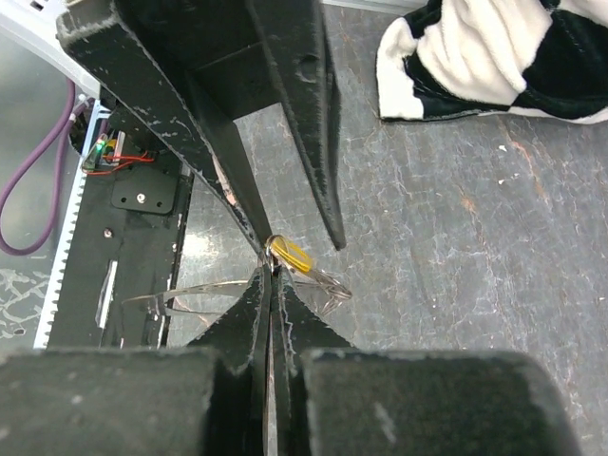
> Is the spot at pixel 336,367 nearer than 7.8 centimetres to the camera or not?
yes
> The spot at pixel 566,159 and the spot at pixel 515,296: distance, in cm? No need to be exact. Write numbers in words.
twenty centimetres
> Camera distance of the spot at pixel 437,67, in cm? No need to be exact. Write numbers in words.
fifty centimetres
> Estimate how far from the lens the spot at pixel 153,221 is. In cm, please. No need to be exact. Write numbers in words.
forty-five centimetres
> How far away does the spot at pixel 54,228 sit from the point where this was shot, in cm? No need to be exact. Write numbers in words.
forty-three centimetres
